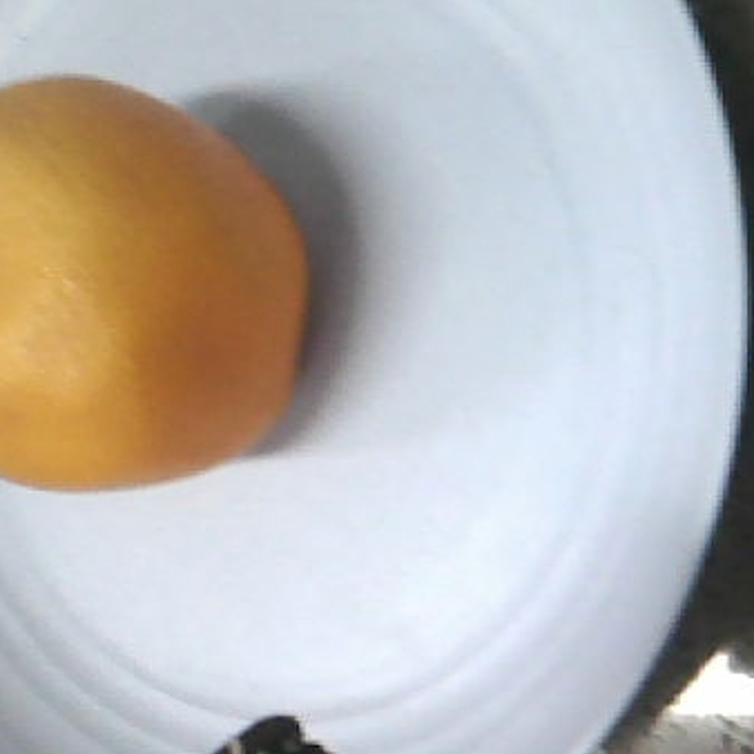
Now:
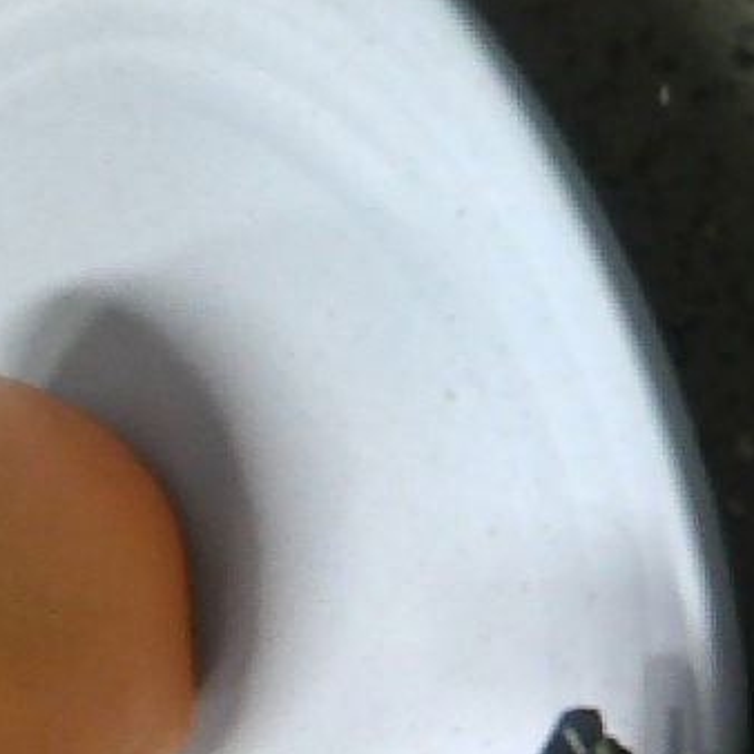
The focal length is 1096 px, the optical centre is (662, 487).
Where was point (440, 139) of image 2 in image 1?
[577, 13]
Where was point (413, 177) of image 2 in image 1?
[551, 36]
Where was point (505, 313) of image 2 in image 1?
[603, 123]
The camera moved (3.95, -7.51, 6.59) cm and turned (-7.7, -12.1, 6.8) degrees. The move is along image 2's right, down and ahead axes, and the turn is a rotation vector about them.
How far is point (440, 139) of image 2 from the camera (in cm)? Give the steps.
Same point in image 1: (577, 13)
Lens distortion: small
With the camera's turn undone = (577, 13) rotated by (7.7, 12.1, -6.8) degrees = (742, -174)
Disparity in y = -174 - 139 = -313 px
Pixels from centre = -174 - 487 = -661 px
Depth = (focal length * move down - pixels from centre * move ahead) / disparity = (1096 * (-7.51) - (-661) * 6.59) / (-313) = (-8230.96 - (-4355.99)) / (-313) = -3874.97 / (-313) = 12.4 cm
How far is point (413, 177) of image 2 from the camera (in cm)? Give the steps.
Same point in image 1: (551, 36)
Lens distortion: small
With the camera's turn undone = (551, 36) rotated by (7.7, 12.1, -6.8) degrees = (718, -141)
Disparity in y = -141 - 177 = -318 px
Pixels from centre = -141 - 487 = -628 px
Depth = (focal length * move down - pixels from centre * move ahead) / disparity = (1096 * (-7.51) - (-628) * 6.59) / (-318) = (-8230.96 - (-4138.52)) / (-318) = -4092.44 / (-318) = 12.9 cm
